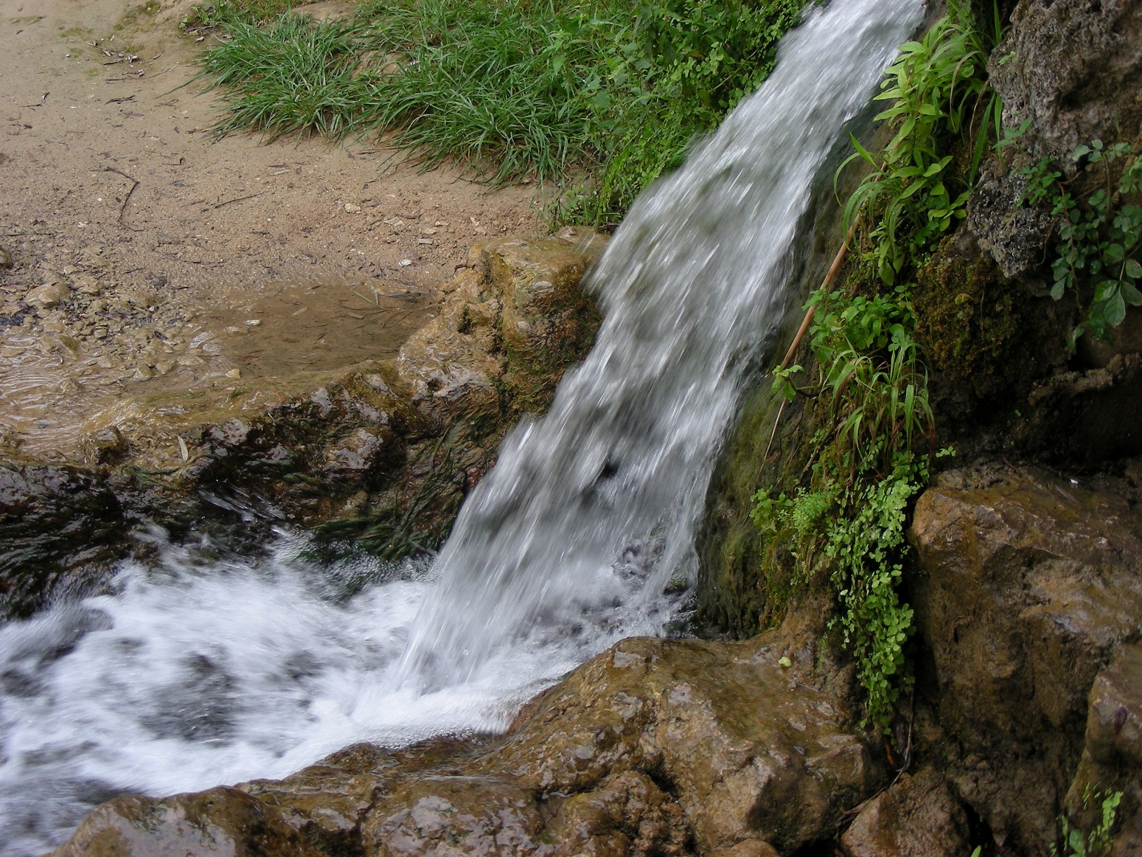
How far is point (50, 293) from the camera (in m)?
3.478
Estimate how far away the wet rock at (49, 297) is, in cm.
350.0
